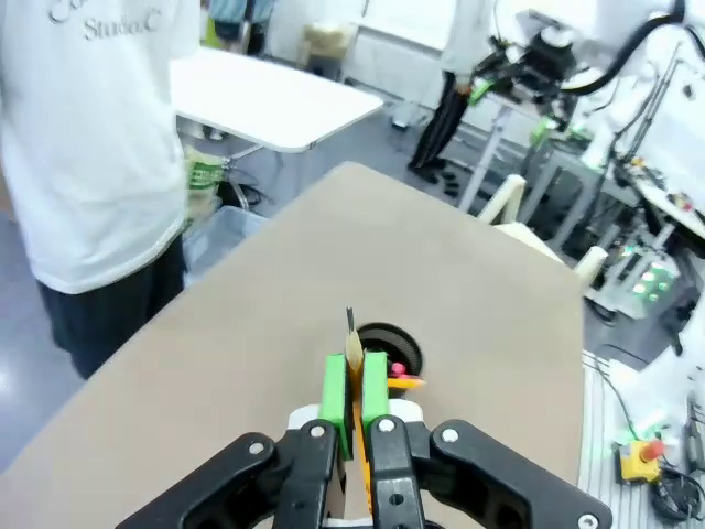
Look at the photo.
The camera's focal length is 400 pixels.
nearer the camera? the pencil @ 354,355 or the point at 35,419 Going with the pencil @ 354,355.
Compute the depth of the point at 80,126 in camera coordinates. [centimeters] 42.5 centimeters or so.
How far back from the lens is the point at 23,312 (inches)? The depth is 53.2 inches.
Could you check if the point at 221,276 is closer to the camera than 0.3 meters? no
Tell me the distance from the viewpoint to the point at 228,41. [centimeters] I'd say 232.5 centimeters.
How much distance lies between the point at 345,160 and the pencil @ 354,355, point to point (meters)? ~2.870 meters
